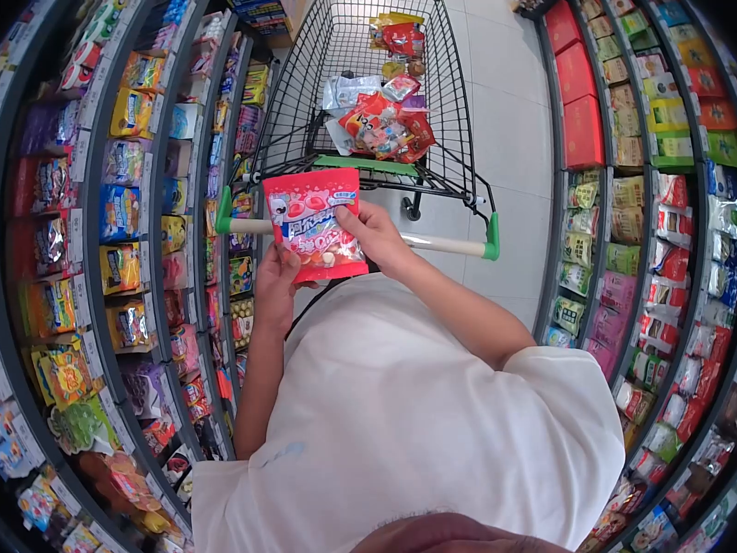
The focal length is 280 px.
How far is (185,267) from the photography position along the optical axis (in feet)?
2.46

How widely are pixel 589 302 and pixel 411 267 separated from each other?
1.22 metres

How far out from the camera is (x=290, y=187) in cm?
32.8

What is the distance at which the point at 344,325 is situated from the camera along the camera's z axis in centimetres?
36.1

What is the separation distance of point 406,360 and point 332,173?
0.768 feet

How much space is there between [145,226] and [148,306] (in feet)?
0.65

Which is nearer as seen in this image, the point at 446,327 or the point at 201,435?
the point at 446,327

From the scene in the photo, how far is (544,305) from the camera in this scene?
133.7 centimetres

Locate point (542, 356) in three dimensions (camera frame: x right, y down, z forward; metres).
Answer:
(0.210, 0.094, 0.286)

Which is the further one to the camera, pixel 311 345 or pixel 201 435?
pixel 201 435

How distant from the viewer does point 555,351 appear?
29.2cm

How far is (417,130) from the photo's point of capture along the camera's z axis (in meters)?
0.80

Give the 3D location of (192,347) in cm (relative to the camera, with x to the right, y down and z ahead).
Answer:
(-58.2, 23.3, 78.6)

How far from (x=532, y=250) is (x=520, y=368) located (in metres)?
1.29

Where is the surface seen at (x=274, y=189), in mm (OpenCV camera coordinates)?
(-116, -109, 329)

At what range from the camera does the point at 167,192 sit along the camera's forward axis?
0.64 metres

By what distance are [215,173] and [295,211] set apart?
0.76 metres

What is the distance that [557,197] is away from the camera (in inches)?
48.83

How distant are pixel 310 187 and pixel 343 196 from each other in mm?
42

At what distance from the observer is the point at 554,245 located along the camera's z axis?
4.171 feet
